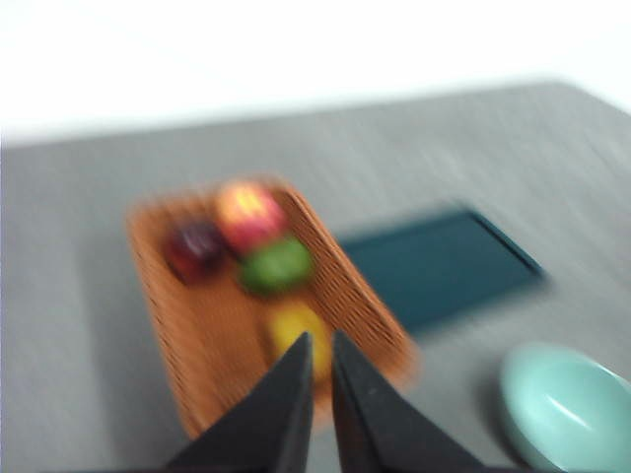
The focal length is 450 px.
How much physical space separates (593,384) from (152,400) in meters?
0.393

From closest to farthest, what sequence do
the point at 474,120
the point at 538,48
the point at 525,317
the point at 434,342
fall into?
1. the point at 434,342
2. the point at 525,317
3. the point at 474,120
4. the point at 538,48

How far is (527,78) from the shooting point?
1.090 meters

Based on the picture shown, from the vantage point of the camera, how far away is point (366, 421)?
78 millimetres

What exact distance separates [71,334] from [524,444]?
0.427m

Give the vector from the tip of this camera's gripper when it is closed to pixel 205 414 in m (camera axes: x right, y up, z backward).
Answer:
(-0.091, -0.106, -0.222)

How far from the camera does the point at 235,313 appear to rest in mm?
465

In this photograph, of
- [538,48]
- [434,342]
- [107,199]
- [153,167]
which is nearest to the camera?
[434,342]

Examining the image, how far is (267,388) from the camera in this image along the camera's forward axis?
0.091 metres

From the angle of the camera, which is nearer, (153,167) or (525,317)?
(525,317)

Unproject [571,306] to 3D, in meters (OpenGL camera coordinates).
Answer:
(0.295, -0.083, -0.535)

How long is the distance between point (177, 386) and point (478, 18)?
2.964 ft

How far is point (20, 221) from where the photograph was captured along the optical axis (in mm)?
553

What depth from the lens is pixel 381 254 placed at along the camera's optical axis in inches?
22.32

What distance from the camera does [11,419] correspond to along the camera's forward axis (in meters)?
0.370

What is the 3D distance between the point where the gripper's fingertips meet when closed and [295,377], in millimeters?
29

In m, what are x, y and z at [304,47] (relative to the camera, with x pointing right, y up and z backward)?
(-0.033, 0.330, -0.780)

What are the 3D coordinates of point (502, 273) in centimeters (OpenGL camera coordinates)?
(22.5, -4.5, -56.4)

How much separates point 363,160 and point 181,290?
39.0 centimetres

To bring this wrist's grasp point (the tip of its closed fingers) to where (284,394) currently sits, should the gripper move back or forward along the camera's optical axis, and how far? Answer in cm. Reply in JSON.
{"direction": "back", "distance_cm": 3.5}

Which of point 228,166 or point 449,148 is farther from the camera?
point 449,148

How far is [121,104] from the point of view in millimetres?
703

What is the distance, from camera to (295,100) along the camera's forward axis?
2.753 feet

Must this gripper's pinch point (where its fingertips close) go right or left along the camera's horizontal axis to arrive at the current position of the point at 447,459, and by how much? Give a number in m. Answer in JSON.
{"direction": "right", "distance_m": 0.018}

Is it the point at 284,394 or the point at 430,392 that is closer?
the point at 284,394

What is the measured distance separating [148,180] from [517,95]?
81.9cm

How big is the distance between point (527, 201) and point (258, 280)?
1.532 feet
